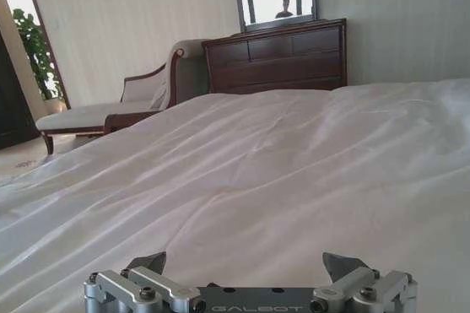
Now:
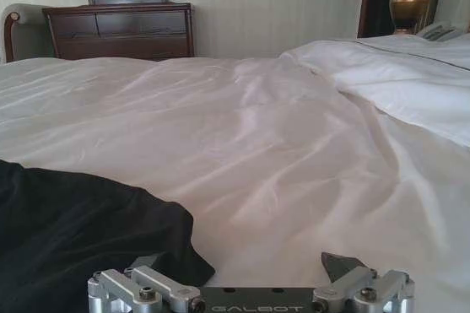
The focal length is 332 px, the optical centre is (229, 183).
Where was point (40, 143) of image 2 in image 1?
[256, 252]
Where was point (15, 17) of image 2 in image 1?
[180, 53]
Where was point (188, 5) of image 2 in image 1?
[343, 21]
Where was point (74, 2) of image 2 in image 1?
[228, 32]
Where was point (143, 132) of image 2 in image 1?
[397, 243]
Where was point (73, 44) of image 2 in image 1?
[226, 71]
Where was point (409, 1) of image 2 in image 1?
out of view
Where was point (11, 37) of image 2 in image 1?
[175, 71]
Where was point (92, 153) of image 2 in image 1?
hidden
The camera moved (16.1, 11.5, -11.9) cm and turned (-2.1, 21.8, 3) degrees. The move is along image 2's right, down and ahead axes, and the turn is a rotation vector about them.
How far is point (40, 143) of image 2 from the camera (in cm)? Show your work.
Same point in image 1: (256, 252)
Lens distortion: small
With the camera's turn undone = (256, 252) rotated by (2.1, -21.8, -3) degrees = (130, 244)
Parallax in y = 244 - 143 = 101 px
Pixels from centre = 244 - 183 = 61 px
Depth = (focal length · move down - pixels from centre · move ahead) / parallax = (332 · 11.5 - 61 · (-11.9)) / 101 = (3818 - (-725.9)) / 101 = 4543.9 / 101 = 45.0 cm
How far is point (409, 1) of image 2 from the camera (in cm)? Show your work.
Same point in image 1: out of view, so can't triangulate
Depth ≈ 186.2 cm
